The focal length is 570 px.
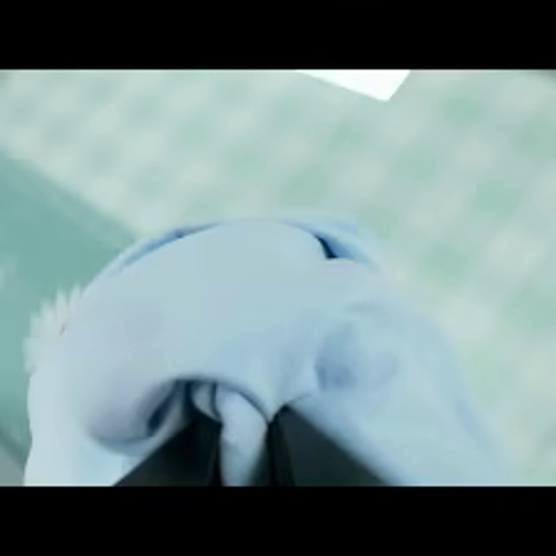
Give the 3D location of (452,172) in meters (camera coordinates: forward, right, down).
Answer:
(0.528, 0.196, -0.127)

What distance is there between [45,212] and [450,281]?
440mm

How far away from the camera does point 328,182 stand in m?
0.56

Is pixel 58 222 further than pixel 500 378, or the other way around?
pixel 58 222

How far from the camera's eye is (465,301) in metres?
0.48

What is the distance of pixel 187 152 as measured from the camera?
0.62 m

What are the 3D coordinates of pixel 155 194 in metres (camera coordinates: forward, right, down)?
(0.614, -0.093, -0.123)

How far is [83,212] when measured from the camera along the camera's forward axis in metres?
0.63

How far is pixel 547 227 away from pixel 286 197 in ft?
0.77

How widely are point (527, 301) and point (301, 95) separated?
31.4 cm

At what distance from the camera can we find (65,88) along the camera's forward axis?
2.348 feet

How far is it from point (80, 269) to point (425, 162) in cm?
36.5

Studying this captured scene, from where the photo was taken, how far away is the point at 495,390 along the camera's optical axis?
1.472 feet

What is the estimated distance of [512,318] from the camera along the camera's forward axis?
1.524ft

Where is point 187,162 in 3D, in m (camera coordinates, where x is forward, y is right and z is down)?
(0.618, -0.059, -0.159)

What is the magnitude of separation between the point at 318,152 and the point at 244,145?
82mm

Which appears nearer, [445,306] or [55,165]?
[445,306]

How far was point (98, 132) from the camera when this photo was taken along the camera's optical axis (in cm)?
67.3

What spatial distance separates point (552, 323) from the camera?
17.92 inches

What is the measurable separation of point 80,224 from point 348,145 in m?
0.30
